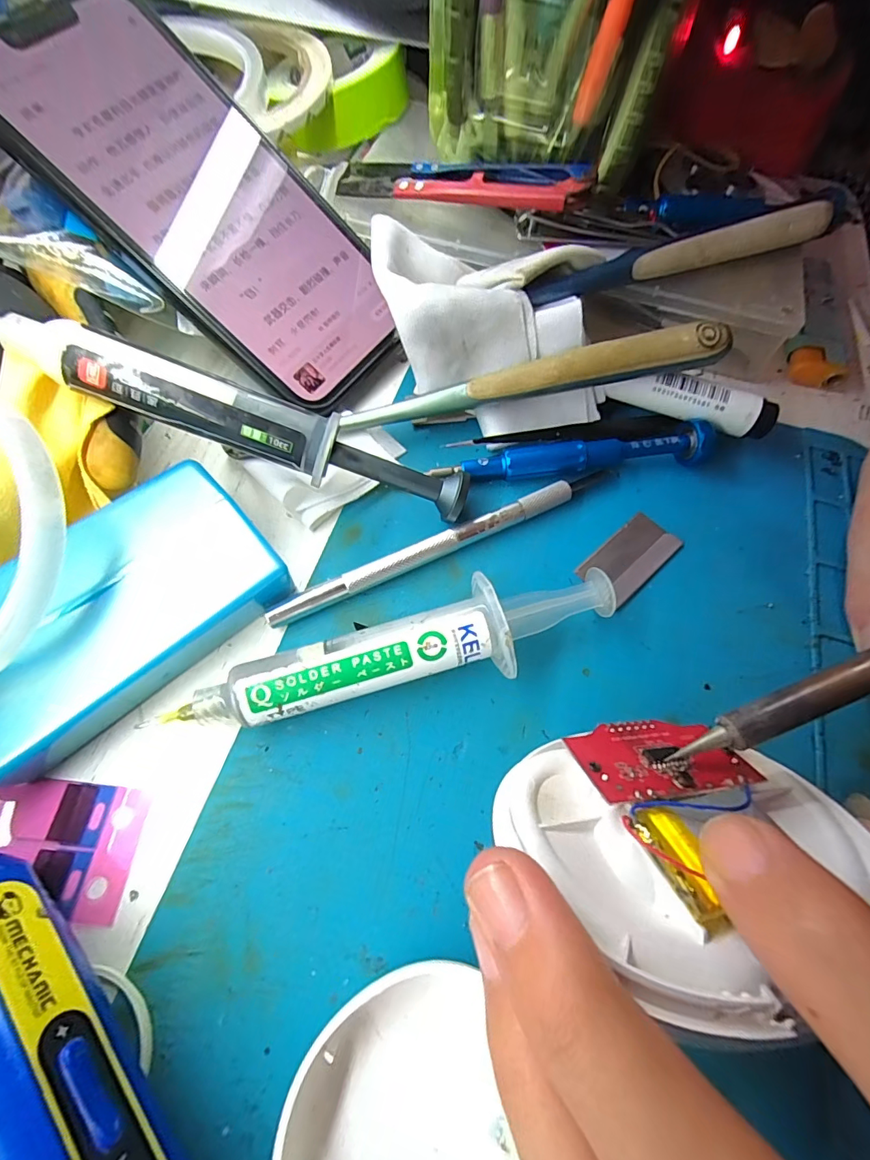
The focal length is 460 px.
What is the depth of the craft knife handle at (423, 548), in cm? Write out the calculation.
Edges: (266, 621), (572, 487)
True size ~ 11.3 cm
Size in the image = sqrt((572 - 266)**2 + (621 - 487)**2) = 334 px
Distance = focal length * true size / size in the image = 460 * 11.3 / 334 = 15.6 cm
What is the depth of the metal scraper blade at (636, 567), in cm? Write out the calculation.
Edges: (682, 542), (615, 609)
True size ~ 3.3 cm
Size in the image = sqrt((682 - 615)**2 + (609 - 542)**2) = 95 px
Distance = focal length * true size / size in the image = 460 * 3.3 / 95 = 16.0 cm
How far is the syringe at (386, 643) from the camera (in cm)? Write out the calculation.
Edges: (195, 692), (613, 612)
True size ~ 12.4 cm
Size in the image = sqrt((613 - 195)**2 + (692 - 612)**2) = 426 px
Distance = focal length * true size / size in the image = 460 * 12.4 / 426 = 13.4 cm
